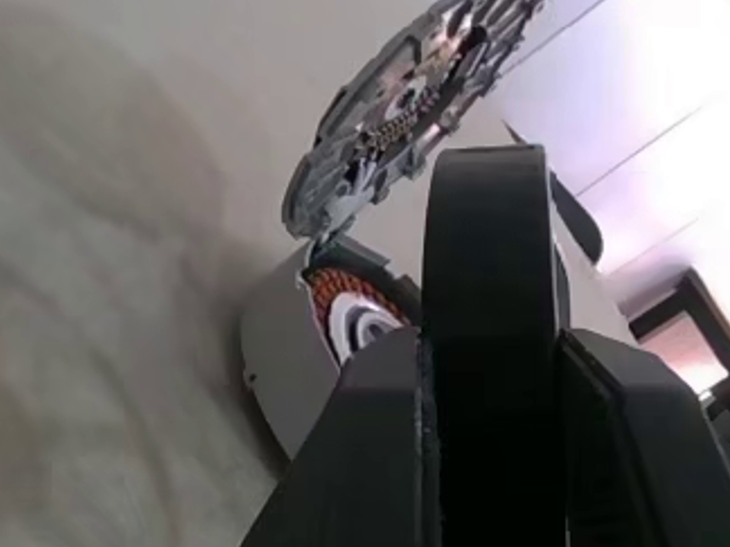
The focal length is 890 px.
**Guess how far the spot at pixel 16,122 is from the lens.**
20.8 centimeters.

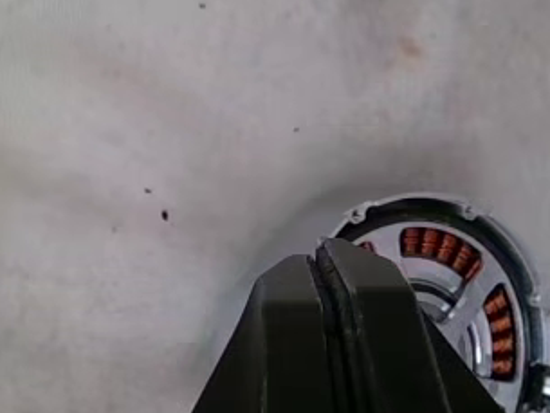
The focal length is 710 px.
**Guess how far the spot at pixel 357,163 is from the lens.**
20.0 centimeters.

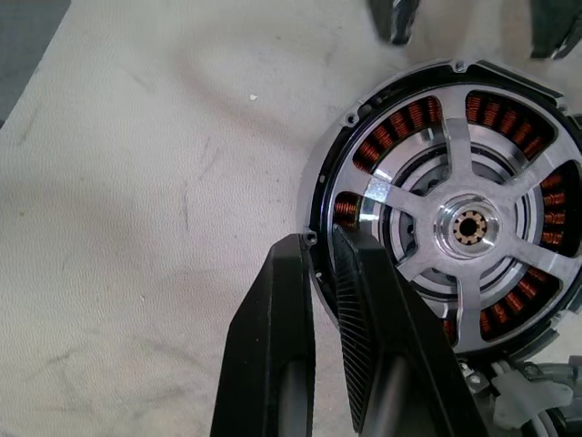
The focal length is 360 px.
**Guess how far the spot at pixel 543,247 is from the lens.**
12.5 centimeters.

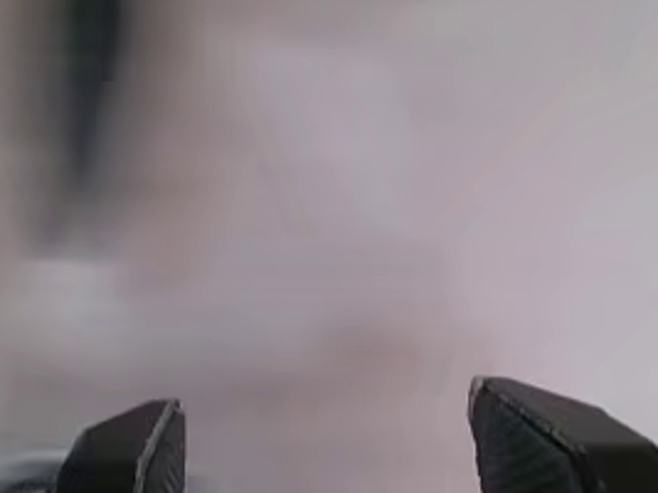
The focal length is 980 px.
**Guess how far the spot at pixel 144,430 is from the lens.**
8.2 centimeters.

